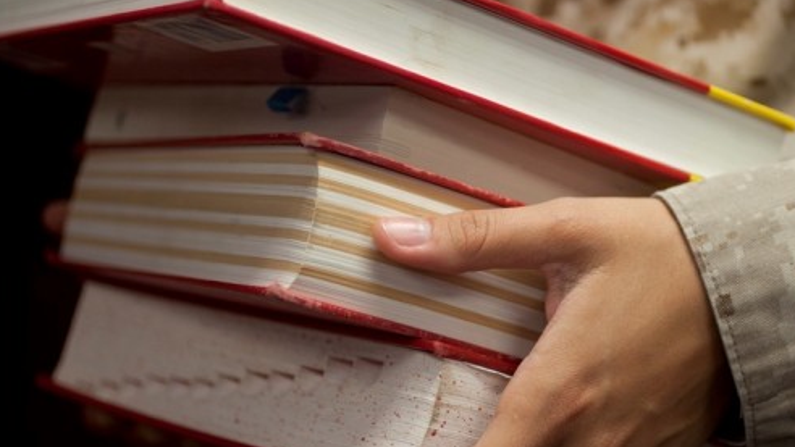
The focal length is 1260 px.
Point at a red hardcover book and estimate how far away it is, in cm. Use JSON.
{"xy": [293, 236], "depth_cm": 37.4}
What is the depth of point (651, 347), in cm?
38.9
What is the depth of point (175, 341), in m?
0.46
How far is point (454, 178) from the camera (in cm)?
40.5
